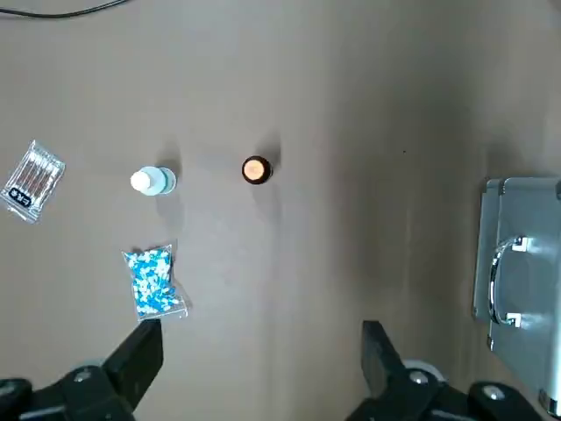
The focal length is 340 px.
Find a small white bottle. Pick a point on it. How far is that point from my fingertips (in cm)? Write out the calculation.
Where the fingertips would meet: at (264, 325), depth ≈ 15.6 cm
Small white bottle: at (151, 180), depth ≈ 51.2 cm
Forward = object depth - fingertip depth = 51.2 - 15.6 = 35.6 cm
Right of the fingertips ≈ -18.9 cm
Down from the fingertips ≈ -10.4 cm
Distance = √(forward² + right² + down²) = √(35.6² + (-18.9)² + (-10.4)²) = 41.6 cm
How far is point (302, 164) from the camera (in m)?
0.591
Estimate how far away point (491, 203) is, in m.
0.553
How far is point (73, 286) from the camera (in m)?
0.620
